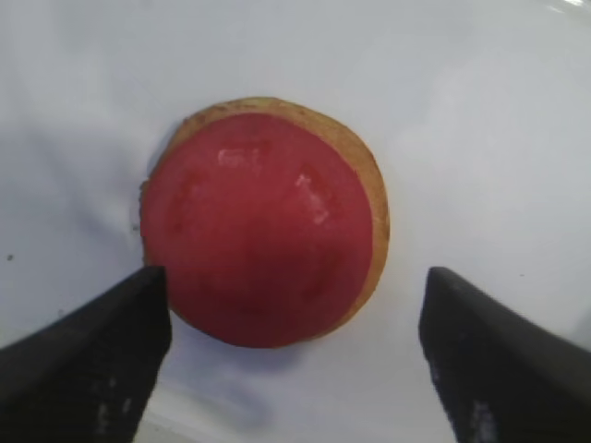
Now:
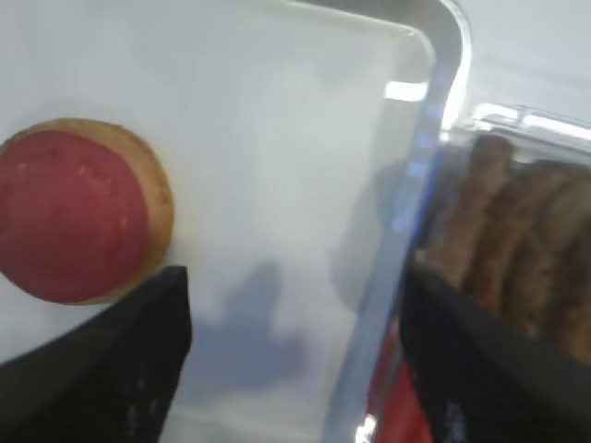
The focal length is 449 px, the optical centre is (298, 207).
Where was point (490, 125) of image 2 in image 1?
out of view
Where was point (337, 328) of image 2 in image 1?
hidden
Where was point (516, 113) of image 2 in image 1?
out of view
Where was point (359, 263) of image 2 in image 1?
out of view
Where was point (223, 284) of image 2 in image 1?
[415, 346]
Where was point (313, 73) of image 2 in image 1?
out of view
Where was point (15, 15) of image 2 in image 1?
out of view
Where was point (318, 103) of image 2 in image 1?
out of view
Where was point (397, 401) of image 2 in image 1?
out of view
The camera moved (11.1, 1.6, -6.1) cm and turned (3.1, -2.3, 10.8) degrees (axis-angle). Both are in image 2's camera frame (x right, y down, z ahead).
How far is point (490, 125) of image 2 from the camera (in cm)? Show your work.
Match in image 1: out of view, so can't triangulate
Estimated depth ≈ 19.5 cm
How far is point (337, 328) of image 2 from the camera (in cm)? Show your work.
Match in image 1: hidden, so can't triangulate
Estimated depth ≈ 25.1 cm
